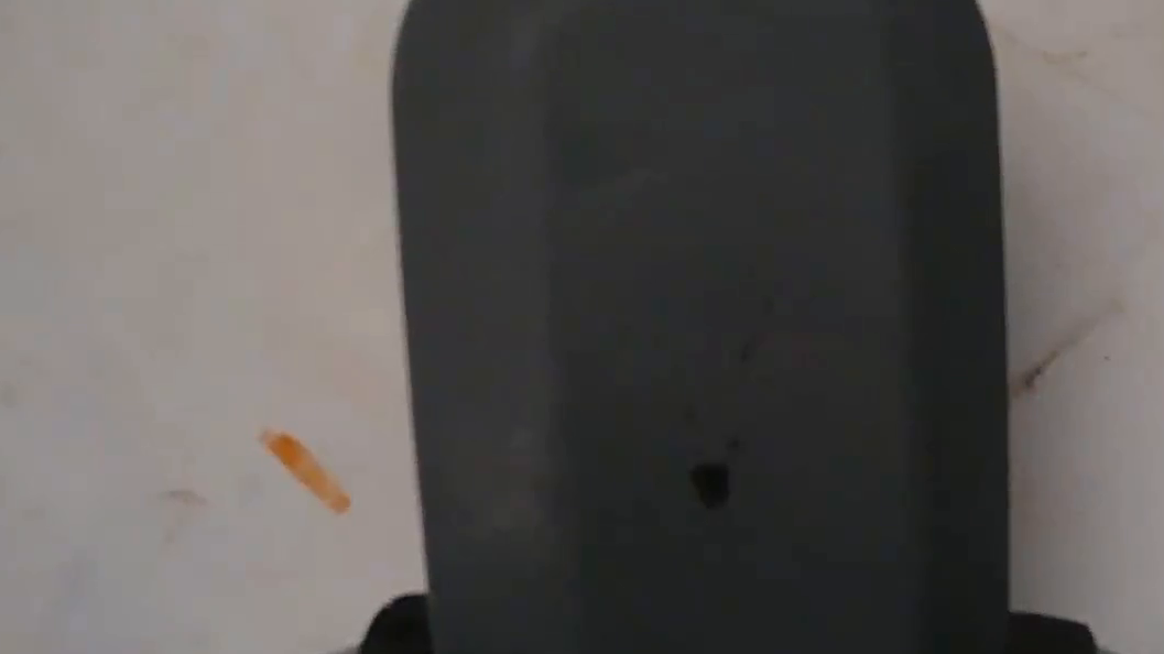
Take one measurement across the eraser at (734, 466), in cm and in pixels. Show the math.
Real size ≈ 5.7 cm
Opposite edges: (418, 483), (1007, 453)
Apparent size = √((1007 - 418)² + (483 - 453)²) = 590 px
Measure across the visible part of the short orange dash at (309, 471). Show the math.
Real size ≈ 1.2 cm
Opposite edges: (269, 429), (347, 511)
Apparent size = √((347 - 269)² + (511 - 429)²) = 113 px
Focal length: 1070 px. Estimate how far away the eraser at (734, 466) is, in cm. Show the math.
Distance = focal length · real size / apparent size = 1070 · 5.7 / 590 = 10.3 cm
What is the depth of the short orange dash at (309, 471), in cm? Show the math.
Distance = focal length · real size / apparent size = 1070 · 1.2 / 113 = 11.4 cm
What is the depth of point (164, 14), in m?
0.107
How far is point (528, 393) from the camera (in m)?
0.095
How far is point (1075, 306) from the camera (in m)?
0.132
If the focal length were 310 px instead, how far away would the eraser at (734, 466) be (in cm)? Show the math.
Distance = focal length · real size / apparent size = 310 · 5.7 / 590 = 3.0 cm
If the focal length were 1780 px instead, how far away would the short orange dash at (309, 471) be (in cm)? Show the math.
Distance = focal length · real size / apparent size = 1780 · 1.2 / 113 = 18.9 cm
